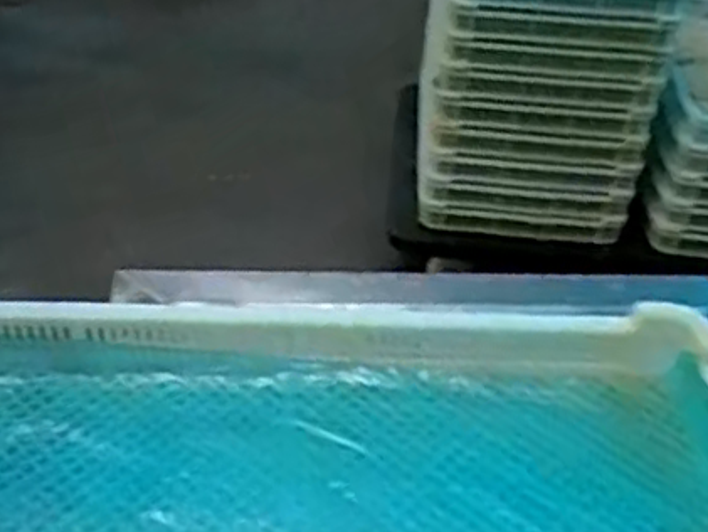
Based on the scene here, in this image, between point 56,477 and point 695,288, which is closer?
point 56,477

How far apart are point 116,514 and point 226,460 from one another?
0.257 feet

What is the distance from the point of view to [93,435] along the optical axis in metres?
0.665

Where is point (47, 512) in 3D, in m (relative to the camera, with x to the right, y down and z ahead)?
(-0.186, 0.149, 0.610)

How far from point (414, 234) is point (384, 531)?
4.498ft

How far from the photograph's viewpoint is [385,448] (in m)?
0.683

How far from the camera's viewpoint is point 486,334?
2.434 feet

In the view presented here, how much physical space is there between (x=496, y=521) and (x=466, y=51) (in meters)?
1.240

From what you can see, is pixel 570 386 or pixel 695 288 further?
pixel 695 288

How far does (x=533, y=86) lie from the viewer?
1.765 metres

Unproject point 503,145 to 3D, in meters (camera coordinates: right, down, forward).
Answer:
(0.275, -0.221, 1.844)

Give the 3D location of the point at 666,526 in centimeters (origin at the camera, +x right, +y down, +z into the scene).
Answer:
(19.5, 16.2, 64.7)

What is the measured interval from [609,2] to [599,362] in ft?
3.495

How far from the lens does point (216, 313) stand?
0.745m

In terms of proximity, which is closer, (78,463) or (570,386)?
(78,463)

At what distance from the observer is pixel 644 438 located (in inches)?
27.40

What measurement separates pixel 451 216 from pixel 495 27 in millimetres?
428

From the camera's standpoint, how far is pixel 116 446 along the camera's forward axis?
660 millimetres

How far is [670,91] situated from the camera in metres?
1.794

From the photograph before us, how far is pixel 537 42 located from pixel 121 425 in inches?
48.24

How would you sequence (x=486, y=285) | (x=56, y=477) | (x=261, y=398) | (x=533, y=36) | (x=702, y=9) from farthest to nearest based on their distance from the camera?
(x=702, y=9), (x=533, y=36), (x=486, y=285), (x=261, y=398), (x=56, y=477)

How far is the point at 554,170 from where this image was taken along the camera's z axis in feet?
6.192

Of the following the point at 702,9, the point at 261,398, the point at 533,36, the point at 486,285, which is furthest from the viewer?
the point at 702,9
